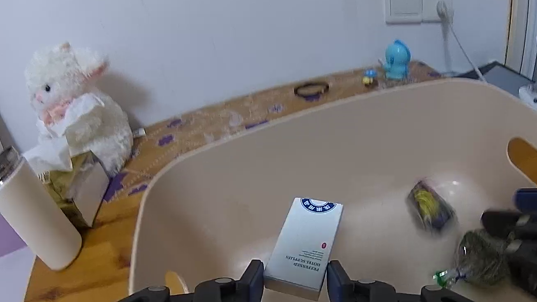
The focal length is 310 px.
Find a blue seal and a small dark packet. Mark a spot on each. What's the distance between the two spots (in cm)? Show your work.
Blue seal: pixel (318, 205), depth ~ 18.3 cm
Small dark packet: pixel (431, 208), depth ~ 25.2 cm
Gap across the image ~ 10.5 cm
Depth gap = 25.2 - 18.3 = 6.9 cm
Distance = sqrt(gap across the image**2 + depth gap**2) = sqrt(10.5**2 + 6.9**2) = 12.6 cm
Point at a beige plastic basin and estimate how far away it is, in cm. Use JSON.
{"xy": [254, 139], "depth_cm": 21.3}
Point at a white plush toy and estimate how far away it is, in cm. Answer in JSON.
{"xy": [77, 110], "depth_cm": 34.2}
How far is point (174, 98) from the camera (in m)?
0.506
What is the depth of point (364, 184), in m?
0.276
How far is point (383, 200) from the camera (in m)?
0.291
